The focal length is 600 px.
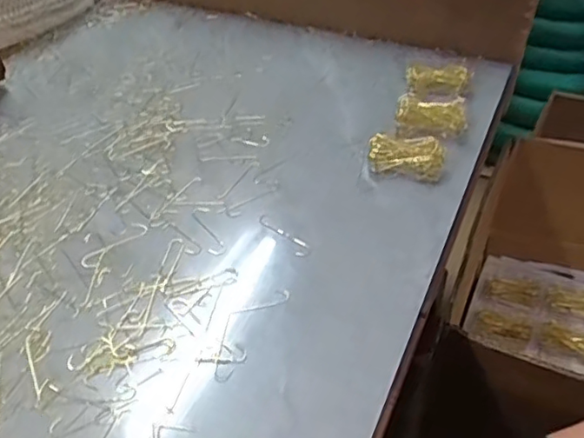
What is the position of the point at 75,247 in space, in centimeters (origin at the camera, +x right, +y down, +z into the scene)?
(-18.7, 2.4, 51.9)

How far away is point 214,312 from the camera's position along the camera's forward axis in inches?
18.25

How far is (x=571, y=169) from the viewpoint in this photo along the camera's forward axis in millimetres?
754

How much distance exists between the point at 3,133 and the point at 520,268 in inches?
27.57

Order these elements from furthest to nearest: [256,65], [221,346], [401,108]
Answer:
[256,65]
[401,108]
[221,346]

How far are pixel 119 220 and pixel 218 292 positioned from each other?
0.432ft

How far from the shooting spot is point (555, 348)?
787mm

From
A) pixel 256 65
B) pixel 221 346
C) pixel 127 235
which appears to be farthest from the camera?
pixel 256 65

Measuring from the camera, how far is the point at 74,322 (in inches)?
18.06

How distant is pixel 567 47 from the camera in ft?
5.026

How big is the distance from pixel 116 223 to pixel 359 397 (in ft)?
0.881

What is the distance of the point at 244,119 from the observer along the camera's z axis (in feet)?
2.152

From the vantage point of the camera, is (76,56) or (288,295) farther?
(76,56)

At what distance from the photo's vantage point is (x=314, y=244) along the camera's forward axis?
0.512 m

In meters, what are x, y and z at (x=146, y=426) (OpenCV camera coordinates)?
(-0.095, 0.135, 0.393)

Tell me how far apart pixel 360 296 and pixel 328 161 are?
18.1 centimetres

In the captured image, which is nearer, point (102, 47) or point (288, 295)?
point (288, 295)

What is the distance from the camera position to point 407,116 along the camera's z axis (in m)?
0.624

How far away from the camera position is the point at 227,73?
739 mm

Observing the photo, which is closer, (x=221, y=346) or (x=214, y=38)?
(x=221, y=346)

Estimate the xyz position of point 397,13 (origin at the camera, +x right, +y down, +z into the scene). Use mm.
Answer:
(141, -274, 803)

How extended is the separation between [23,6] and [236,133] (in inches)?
17.25

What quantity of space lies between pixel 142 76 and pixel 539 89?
47.42 inches
